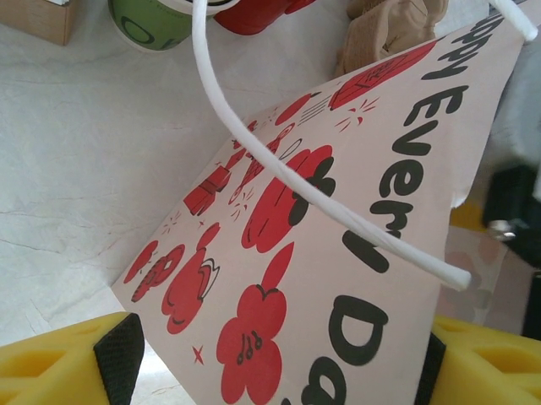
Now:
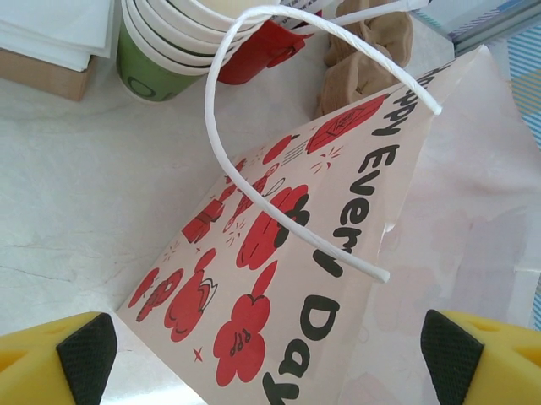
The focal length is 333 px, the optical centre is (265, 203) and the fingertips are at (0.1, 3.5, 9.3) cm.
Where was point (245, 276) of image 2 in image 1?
[253, 260]
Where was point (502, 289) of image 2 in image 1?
out of view
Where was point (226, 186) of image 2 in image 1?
[234, 151]
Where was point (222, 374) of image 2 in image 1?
[228, 387]
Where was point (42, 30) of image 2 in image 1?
out of view
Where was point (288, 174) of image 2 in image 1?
[306, 134]
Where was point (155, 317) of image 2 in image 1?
[152, 299]
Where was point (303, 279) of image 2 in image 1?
[330, 272]
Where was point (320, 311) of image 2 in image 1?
[358, 322]
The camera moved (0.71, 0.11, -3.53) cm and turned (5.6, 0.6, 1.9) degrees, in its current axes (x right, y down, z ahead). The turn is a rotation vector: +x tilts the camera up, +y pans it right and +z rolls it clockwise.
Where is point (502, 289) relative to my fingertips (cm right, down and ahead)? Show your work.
Same point in image 1: out of view, so can't triangulate
Depth by eye ~ 19.8 cm
Right of the camera ~ 14.3 cm
Down from the camera ~ 5.2 cm
From the fingertips = (right, down, depth) - fingertips = (14.3, 5.2, 19.8) - (0.1, 3.5, 9.3) = (14.2, 1.7, 10.5) cm
Between the fingers? no
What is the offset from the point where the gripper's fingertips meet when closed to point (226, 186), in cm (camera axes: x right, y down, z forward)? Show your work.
Same point in image 1: (234, 151)
Lens distortion: small
Without the rotation = (234, 151) rotated by (-5.6, -0.6, -1.9) degrees = (230, 185)
Disparity in x = 230 - 226 = 4 px, too small to triangulate
Depth by eye ~ 32.2 cm
Right of the camera = (x - centre x) * depth / focal length = (226 - 265) * 32.2 / 333 = -3.8 cm
Down from the camera = (y - centre y) * depth / focal length = (186 - 203) * 32.2 / 333 = -1.6 cm
From the fingertips = (right, down, depth) - fingertips = (-3.8, -1.6, 32.2) - (0.1, 3.5, 9.3) = (-3.9, -5.1, 22.9) cm
Between the fingers? no
